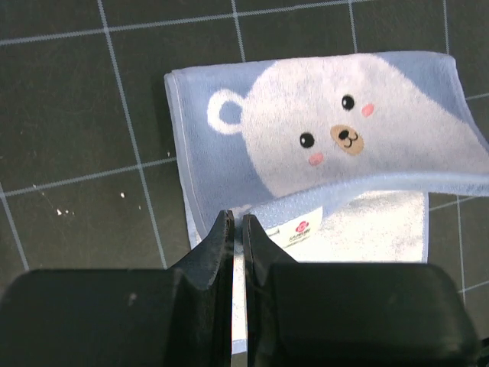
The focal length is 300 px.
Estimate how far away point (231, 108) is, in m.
0.244
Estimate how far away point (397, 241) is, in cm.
30.9
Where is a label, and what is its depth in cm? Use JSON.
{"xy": [298, 229], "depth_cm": 16.7}
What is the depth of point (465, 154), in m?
0.239
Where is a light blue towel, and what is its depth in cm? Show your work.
Position in the image: (313, 133)
Endpoints: (177, 158), (468, 110)
Size in pixels = sqrt((468 - 177)**2 + (158 - 110)**2) = 295 px
Actual size ~ 24.7 cm
Distance from the camera = focal length * actual size / size in pixels = 300 * 24.7 / 295 = 25.1 cm
